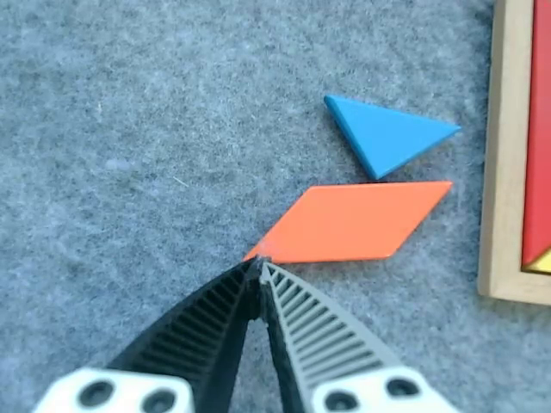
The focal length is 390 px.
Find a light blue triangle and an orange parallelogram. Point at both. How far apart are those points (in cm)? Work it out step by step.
Light blue triangle: pixel (387, 137), depth ≈ 13.0 cm
Orange parallelogram: pixel (354, 223), depth ≈ 12.7 cm
Offset in the image plane ≈ 3.1 cm
Depth offset = 13.0 - 12.7 = 0.3 cm
Total distance = sqrt(offset in the image plane^2 + depth offset^2) = sqrt(3.1^2 + 0.3^2) = 3.1 cm
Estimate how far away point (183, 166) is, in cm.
13.8
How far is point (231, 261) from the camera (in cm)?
13.5
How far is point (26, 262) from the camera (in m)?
0.135
